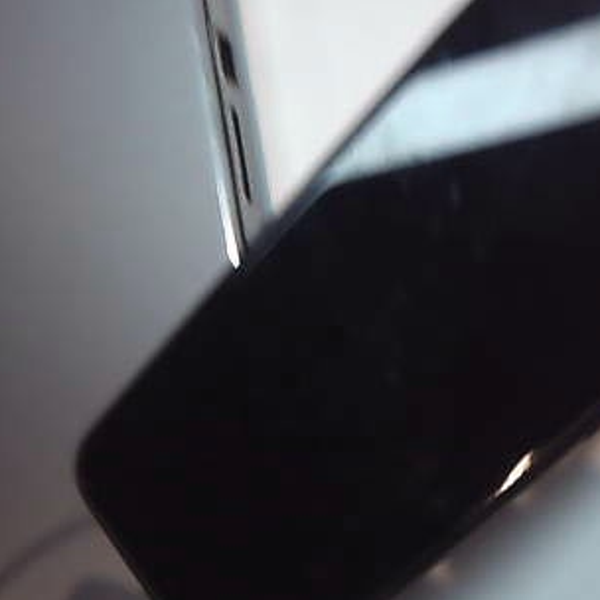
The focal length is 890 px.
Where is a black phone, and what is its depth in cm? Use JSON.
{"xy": [577, 180], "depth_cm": 17.1}
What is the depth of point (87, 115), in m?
0.26
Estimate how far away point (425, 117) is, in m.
0.19
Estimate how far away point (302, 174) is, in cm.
23.2
